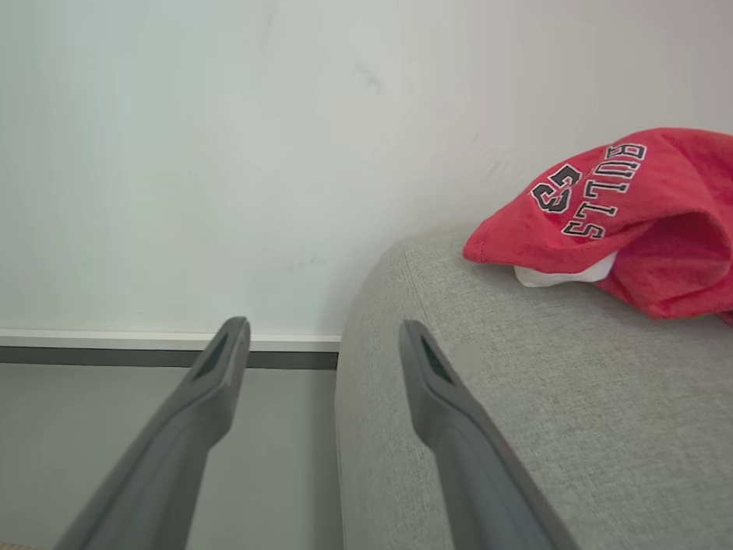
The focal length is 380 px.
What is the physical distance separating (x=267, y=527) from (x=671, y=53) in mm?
687

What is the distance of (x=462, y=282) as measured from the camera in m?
0.271

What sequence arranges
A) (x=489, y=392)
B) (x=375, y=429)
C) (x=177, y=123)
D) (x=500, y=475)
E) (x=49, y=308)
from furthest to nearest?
(x=49, y=308) > (x=177, y=123) > (x=375, y=429) > (x=489, y=392) > (x=500, y=475)

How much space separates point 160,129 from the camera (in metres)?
0.400

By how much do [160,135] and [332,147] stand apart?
188mm

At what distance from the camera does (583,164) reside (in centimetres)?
25.2

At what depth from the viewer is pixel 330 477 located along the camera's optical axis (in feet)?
1.542

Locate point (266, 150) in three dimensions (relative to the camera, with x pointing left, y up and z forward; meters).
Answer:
(0.116, 0.141, 0.429)

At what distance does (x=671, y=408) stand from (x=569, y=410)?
0.043 metres

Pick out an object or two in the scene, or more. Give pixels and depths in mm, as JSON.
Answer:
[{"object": "seat", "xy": [533, 416], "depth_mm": 181}]

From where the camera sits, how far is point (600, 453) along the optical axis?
161mm

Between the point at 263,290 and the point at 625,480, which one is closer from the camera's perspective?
the point at 625,480

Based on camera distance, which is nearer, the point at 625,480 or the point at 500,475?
the point at 500,475

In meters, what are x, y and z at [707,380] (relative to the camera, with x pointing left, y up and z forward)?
(-0.161, -0.050, 0.186)

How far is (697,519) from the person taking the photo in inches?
5.36

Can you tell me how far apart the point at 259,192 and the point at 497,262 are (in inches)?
11.98

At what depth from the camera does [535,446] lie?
0.169 metres

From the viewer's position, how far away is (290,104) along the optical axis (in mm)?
408
